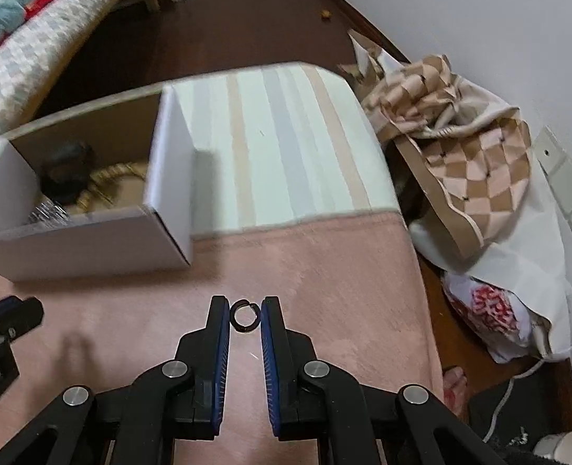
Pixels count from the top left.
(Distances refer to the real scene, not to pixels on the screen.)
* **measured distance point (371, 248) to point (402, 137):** 16.5 inches.
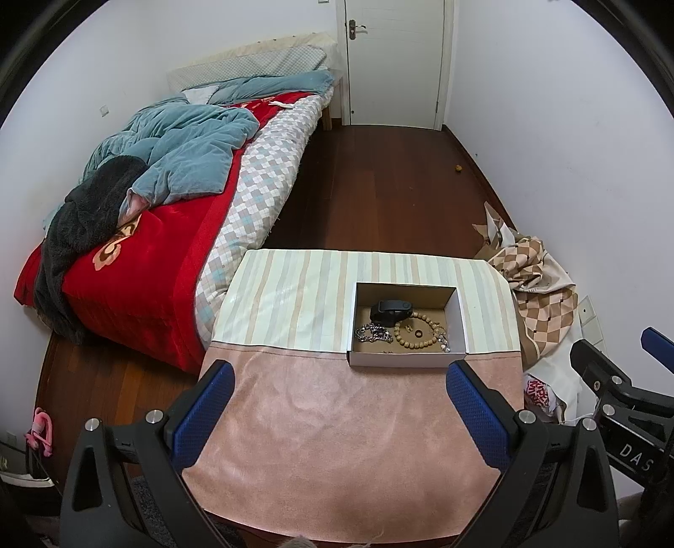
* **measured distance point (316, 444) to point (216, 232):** 19.0 inches.
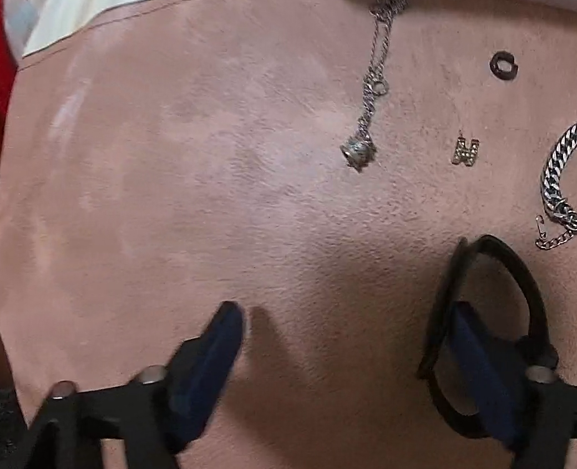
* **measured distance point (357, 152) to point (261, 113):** 1.8 inches.
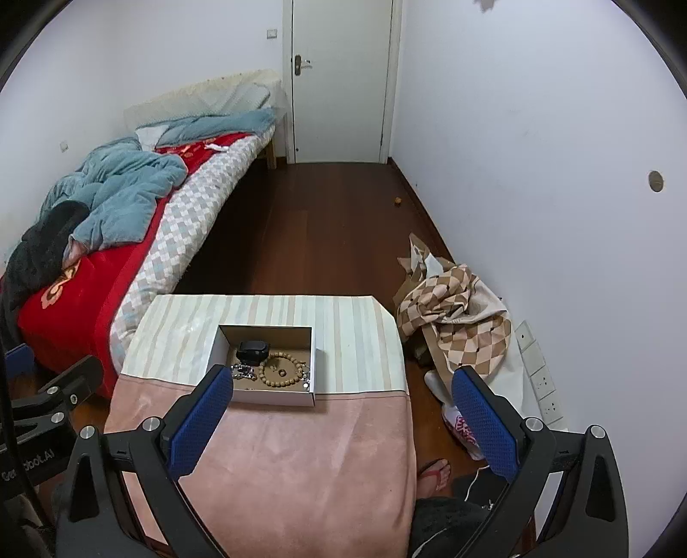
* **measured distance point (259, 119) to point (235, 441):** 72.7 inches.
